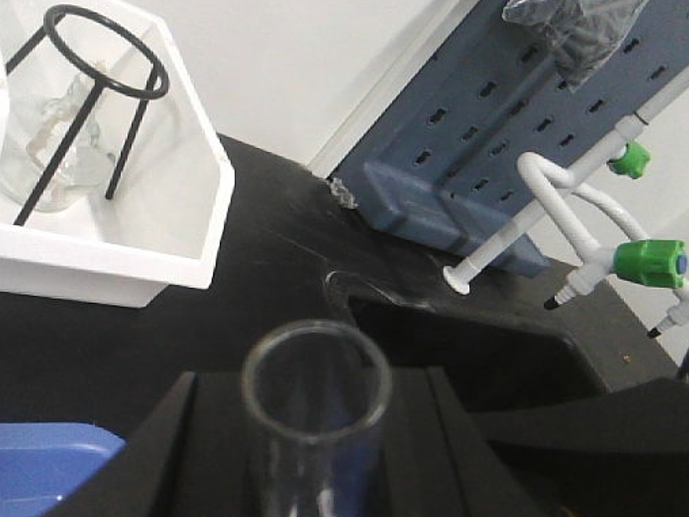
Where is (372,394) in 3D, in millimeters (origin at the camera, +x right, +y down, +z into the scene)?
(4, 18, 90)

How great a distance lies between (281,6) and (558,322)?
0.64 m

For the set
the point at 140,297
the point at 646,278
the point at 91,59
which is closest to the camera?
the point at 140,297

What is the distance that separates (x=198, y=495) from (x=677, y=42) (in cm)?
95.8

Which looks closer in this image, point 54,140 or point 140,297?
point 54,140

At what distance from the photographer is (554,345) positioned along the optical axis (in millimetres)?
966

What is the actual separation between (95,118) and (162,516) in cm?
41.8

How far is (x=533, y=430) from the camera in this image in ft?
0.44

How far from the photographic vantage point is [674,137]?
1123 mm

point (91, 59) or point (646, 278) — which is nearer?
point (91, 59)

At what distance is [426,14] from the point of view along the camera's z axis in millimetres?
713

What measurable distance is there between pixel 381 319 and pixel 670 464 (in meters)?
0.55

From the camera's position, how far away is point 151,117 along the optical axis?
0.48 meters

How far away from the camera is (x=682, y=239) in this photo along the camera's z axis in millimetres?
1341

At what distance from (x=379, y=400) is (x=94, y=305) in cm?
38.2

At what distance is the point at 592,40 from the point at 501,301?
360 millimetres

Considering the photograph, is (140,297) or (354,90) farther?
(354,90)

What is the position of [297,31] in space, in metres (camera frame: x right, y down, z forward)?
(-0.046, -0.226, 0.664)

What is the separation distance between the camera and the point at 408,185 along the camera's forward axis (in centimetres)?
85.2

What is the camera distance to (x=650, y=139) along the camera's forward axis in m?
1.10

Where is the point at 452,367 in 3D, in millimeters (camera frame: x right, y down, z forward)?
(119, 120, 749)

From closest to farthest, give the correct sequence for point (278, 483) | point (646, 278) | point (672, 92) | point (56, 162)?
point (278, 483) < point (56, 162) < point (646, 278) < point (672, 92)

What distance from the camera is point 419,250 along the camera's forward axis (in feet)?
2.83
